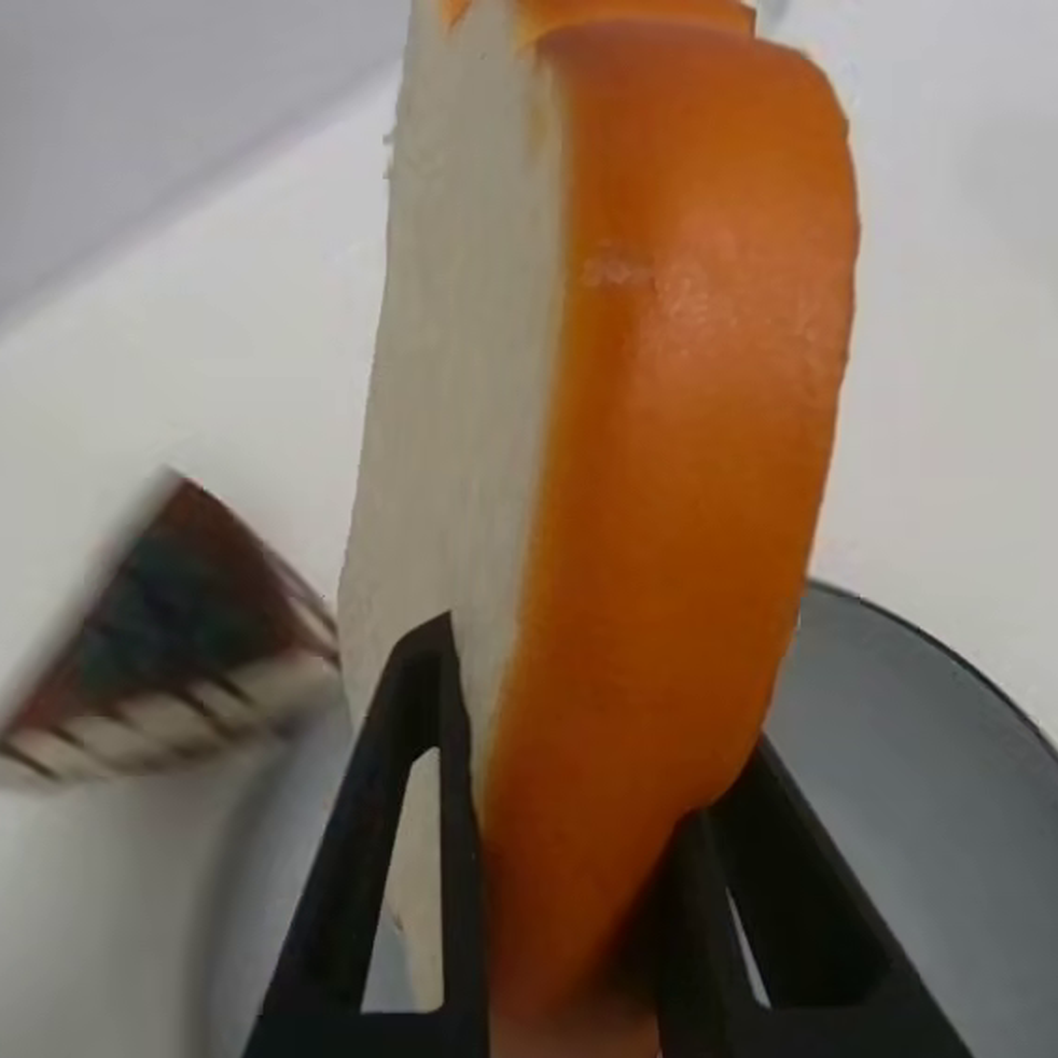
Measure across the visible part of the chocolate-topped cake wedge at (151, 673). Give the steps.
Real span ≈ 5.9 cm
Edge pixels: (77, 619), (249, 744)
Apparent span = √((249 - 77)² + (744 - 619)²) = 213 px
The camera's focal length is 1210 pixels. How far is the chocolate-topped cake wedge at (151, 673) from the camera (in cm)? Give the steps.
Depth = focal length · real span / apparent span = 1210 · 5.9 / 213 = 33.5 cm
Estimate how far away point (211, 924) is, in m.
0.314
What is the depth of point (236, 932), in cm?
31.3
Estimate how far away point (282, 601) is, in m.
0.318
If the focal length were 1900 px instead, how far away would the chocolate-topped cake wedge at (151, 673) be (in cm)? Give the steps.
Depth = focal length · real span / apparent span = 1900 · 5.9 / 213 = 52.6 cm
